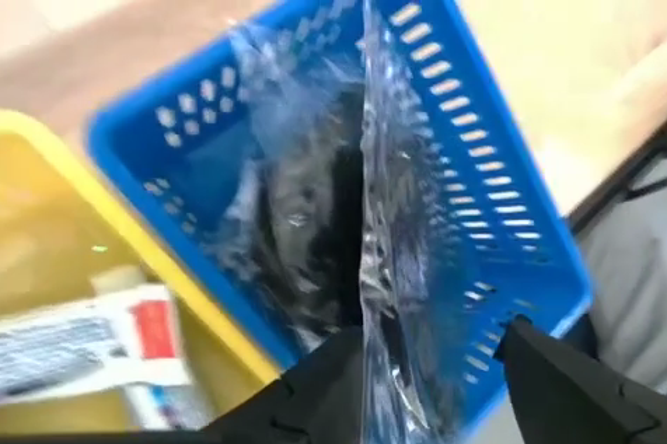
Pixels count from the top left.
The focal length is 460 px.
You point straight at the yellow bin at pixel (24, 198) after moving 0.128 metres to the left and 0.024 metres up.
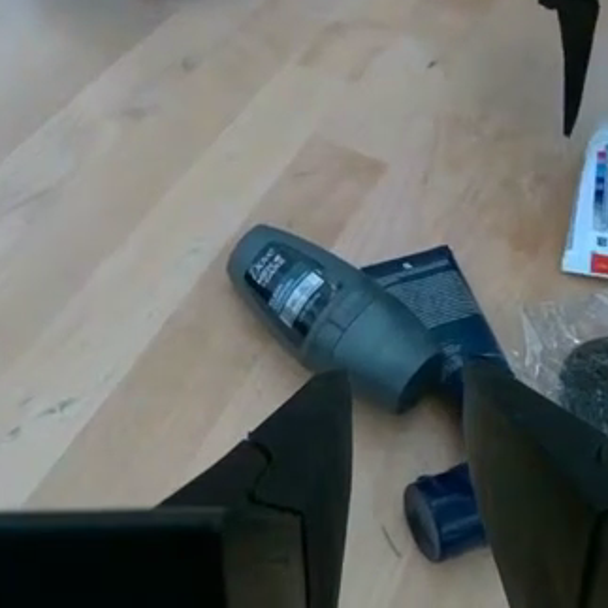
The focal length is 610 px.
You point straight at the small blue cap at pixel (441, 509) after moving 0.022 metres to the right and 0.092 metres down.
